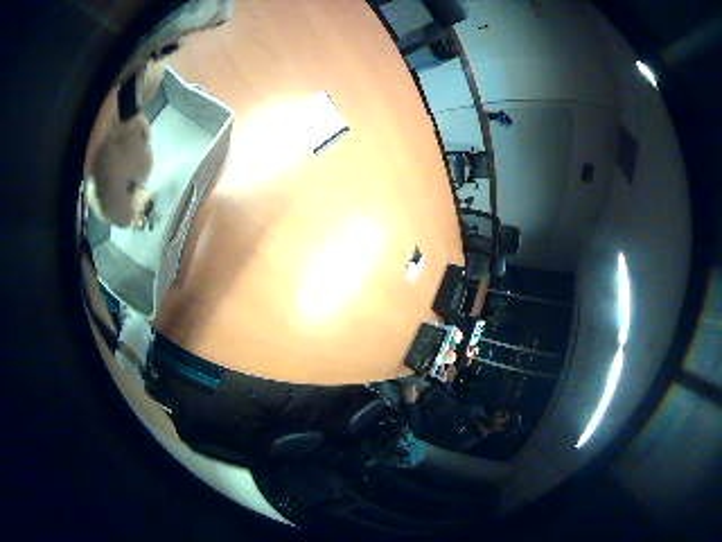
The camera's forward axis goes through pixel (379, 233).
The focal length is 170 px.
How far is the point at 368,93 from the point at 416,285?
99.8cm

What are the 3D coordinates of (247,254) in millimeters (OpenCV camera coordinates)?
(-316, 57, 328)

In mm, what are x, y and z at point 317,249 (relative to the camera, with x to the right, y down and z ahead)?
(-188, 57, 472)

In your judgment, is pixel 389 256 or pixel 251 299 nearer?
pixel 251 299

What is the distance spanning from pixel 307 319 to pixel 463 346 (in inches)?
60.99

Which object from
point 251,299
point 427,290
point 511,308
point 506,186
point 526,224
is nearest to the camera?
point 251,299

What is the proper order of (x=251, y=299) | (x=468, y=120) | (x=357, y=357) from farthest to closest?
(x=468, y=120), (x=357, y=357), (x=251, y=299)

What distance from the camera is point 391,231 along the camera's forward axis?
0.73m

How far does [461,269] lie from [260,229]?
52.18 inches

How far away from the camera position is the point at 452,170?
2.78 metres

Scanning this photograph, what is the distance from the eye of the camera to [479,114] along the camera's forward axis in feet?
6.09

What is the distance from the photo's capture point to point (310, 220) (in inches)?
17.72

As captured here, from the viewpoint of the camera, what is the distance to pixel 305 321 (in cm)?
45.1

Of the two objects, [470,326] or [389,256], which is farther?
[470,326]

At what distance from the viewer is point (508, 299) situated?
12.305ft

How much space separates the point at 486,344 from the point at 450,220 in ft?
13.46

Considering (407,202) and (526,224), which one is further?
(526,224)

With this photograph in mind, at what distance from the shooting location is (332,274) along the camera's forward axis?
520mm

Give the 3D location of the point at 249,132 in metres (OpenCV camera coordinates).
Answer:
(-0.314, -0.233, 0.296)

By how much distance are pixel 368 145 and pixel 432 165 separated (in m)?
0.54

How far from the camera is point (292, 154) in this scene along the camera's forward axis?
389 mm

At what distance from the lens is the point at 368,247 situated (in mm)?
634

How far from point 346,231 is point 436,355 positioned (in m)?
1.27
